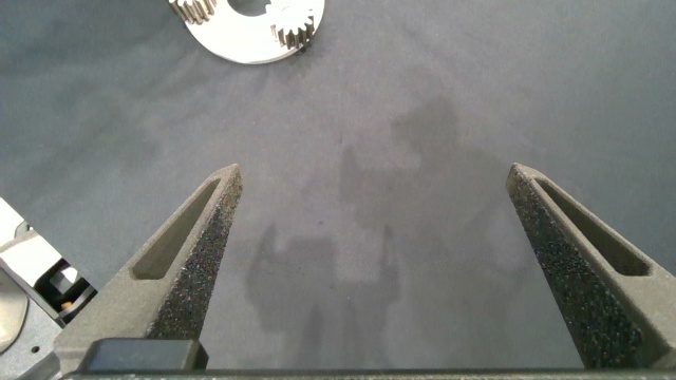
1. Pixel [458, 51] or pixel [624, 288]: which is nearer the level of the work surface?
Of pixel [458, 51] and pixel [624, 288], pixel [458, 51] is lower.
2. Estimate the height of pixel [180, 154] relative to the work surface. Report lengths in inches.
Pixel [180, 154] is 0.0 inches above the work surface.
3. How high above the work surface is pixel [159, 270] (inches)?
Relative to the work surface, the height of pixel [159, 270] is 8.9 inches.
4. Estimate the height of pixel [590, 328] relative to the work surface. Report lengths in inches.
Measured up from the work surface, pixel [590, 328] is at 9.1 inches.
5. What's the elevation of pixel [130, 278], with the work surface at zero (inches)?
Measured up from the work surface, pixel [130, 278] is at 9.1 inches.
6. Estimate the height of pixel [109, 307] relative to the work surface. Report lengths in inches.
Measured up from the work surface, pixel [109, 307] is at 9.4 inches.
